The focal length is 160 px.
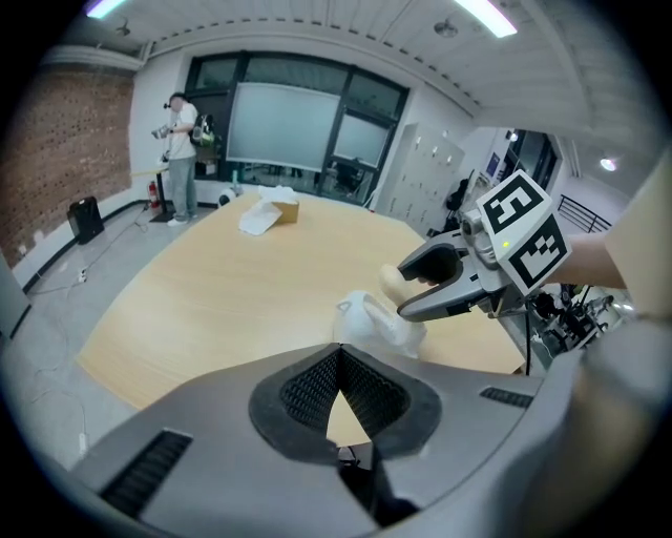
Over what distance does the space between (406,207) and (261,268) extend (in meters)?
2.230

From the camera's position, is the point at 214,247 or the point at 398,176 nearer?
the point at 214,247

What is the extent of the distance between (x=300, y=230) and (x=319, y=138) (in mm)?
2357

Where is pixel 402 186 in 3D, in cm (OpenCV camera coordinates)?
(83.8, -107.1, 187.0)

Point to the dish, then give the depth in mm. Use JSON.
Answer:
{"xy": [371, 321], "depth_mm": 200}

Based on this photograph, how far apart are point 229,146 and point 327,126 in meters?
1.538

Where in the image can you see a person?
(182,147)

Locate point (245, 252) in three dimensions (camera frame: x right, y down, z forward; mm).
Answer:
(-219, -35, 339)

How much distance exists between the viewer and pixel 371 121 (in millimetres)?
1881

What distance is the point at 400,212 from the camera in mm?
2090

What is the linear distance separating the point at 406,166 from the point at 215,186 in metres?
2.828

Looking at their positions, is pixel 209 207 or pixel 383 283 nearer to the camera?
pixel 383 283

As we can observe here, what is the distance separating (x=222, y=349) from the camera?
172mm

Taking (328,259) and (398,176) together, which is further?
(398,176)

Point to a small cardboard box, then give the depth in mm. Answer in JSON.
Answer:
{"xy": [287, 213], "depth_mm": 495}

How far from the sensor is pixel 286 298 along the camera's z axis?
27.3 cm

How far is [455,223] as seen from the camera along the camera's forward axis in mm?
2531

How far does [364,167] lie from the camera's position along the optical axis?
2.320m

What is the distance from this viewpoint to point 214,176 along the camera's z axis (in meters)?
2.041

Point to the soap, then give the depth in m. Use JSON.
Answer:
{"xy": [393, 280], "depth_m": 0.184}

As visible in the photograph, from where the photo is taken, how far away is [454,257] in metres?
0.178
